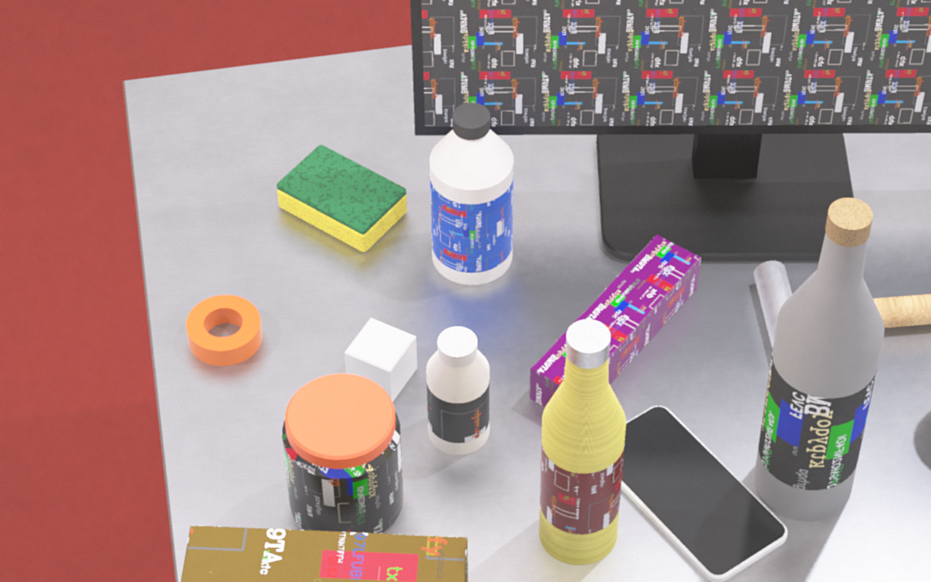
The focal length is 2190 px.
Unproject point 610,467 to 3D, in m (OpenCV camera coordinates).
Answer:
(0.104, 0.127, 1.571)

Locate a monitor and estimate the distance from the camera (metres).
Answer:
(688, 104), 1.829 metres

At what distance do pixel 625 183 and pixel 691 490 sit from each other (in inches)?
13.08

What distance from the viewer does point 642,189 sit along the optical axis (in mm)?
1900

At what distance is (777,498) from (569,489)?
0.18 meters

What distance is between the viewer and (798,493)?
1.65 metres

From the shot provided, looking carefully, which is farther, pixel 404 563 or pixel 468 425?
pixel 468 425

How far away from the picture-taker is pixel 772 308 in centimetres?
179.0

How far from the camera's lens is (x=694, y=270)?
71.25 inches

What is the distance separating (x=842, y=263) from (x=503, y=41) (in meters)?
0.41

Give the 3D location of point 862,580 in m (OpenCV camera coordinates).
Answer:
(0.298, 0.217, 1.640)

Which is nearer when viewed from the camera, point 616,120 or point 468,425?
point 468,425

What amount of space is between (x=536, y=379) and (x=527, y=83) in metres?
0.25

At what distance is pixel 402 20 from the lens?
298.6 cm

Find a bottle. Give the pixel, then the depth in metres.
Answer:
(471, 199), 1.765 metres

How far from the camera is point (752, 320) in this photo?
5.947 ft

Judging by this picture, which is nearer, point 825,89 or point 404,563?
point 404,563

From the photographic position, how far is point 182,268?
1.86 metres

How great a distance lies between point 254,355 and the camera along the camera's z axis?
1791 mm
